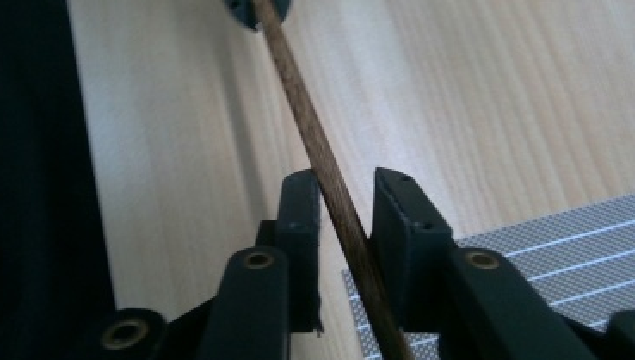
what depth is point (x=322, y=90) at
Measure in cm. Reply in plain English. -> From where the picture was taken, point (x=322, y=90) is about 18.2 cm away.
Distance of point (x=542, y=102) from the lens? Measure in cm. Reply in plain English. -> The distance between the camera and point (x=542, y=102) comes out to 18.7 cm.
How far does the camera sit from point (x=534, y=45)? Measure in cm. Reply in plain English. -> The distance from the camera to point (x=534, y=45) is 19.3 cm.
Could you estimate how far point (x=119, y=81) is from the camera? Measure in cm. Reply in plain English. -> Point (x=119, y=81) appears at a camera distance of 17.5 cm.
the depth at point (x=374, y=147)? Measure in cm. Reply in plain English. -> Measured from the camera, point (x=374, y=147) is 17.7 cm away.
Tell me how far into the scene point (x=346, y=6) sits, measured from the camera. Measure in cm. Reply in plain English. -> The range from the camera to point (x=346, y=6) is 19.2 cm.
